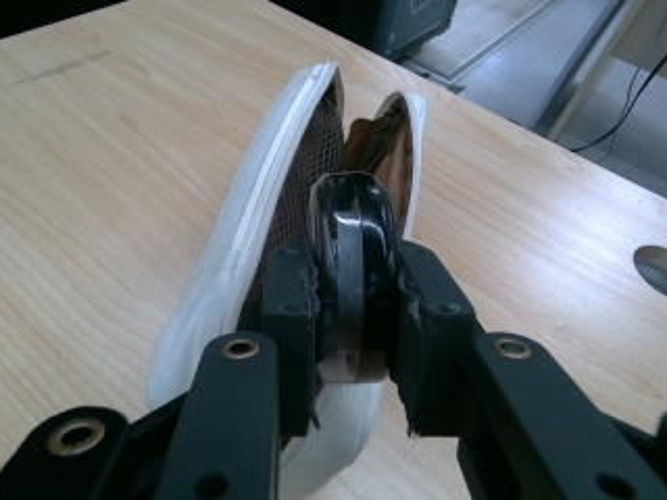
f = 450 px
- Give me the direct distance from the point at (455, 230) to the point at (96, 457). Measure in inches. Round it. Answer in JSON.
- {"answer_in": 12}
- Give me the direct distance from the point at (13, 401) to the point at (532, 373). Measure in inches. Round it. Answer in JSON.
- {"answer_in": 9}
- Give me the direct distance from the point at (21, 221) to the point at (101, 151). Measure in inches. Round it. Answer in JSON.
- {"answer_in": 3}
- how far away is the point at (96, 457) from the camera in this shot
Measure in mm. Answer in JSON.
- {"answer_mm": 52}
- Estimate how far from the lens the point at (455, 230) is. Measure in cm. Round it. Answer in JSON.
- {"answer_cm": 32}
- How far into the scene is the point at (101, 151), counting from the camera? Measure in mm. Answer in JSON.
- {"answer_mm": 319}
